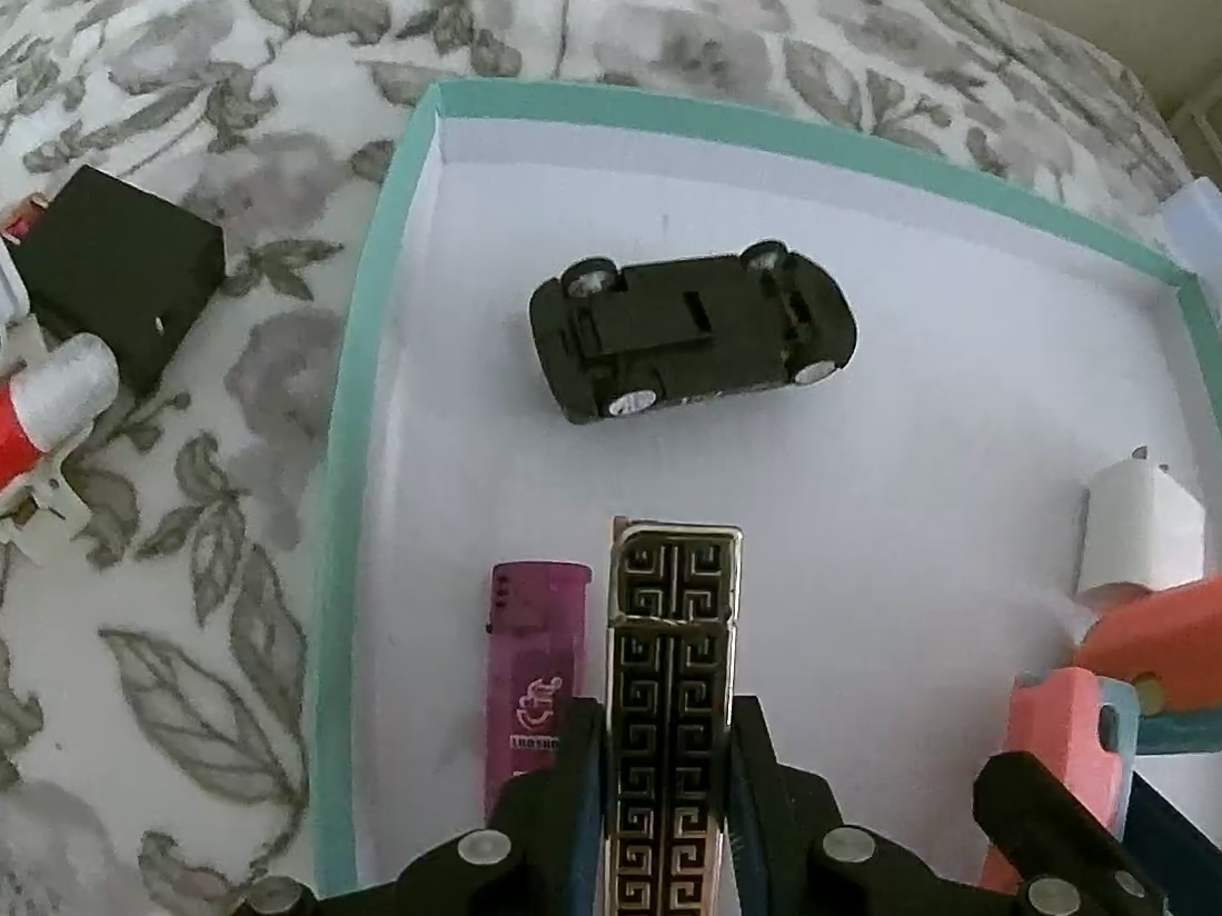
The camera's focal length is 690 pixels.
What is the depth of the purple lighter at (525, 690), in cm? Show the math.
Physical span ≈ 1.9 cm
Edges: (485, 689), (581, 693)
Apparent span = √((581 − 485)² + (693 − 689)²) = 96 px
Depth = focal length × physical span / apparent span = 690 × 1.9 / 96 = 13.7 cm
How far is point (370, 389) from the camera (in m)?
0.128
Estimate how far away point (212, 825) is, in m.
0.118
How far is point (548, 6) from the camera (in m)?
0.184
